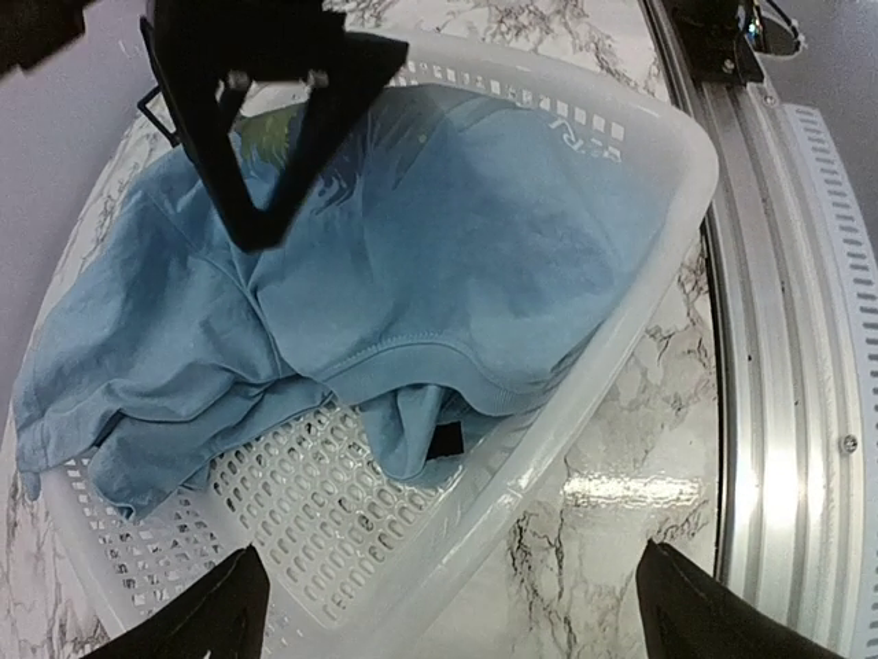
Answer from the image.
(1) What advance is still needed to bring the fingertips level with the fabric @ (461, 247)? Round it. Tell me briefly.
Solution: 12 centimetres ahead.
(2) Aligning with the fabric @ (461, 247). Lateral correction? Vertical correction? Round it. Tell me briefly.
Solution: Adjust 0 centimetres right and 4 centimetres up.
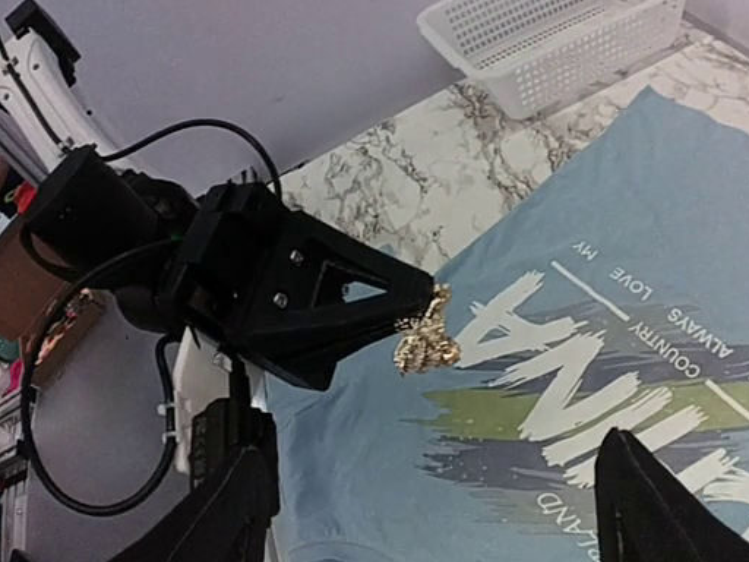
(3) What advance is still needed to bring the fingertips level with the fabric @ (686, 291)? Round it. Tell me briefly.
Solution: 27 centimetres ahead.
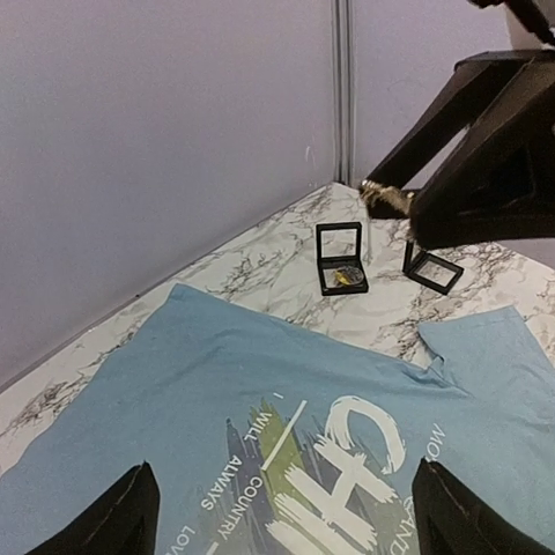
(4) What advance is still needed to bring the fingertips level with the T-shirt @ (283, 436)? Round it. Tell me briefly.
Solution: 23 centimetres ahead.
